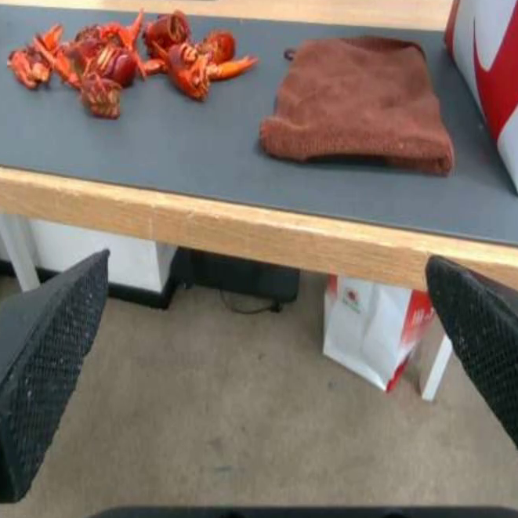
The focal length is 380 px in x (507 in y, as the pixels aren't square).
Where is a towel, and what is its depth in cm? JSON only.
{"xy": [359, 103], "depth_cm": 29.0}
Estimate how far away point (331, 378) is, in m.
1.152
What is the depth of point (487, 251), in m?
0.207
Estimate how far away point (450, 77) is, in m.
0.388
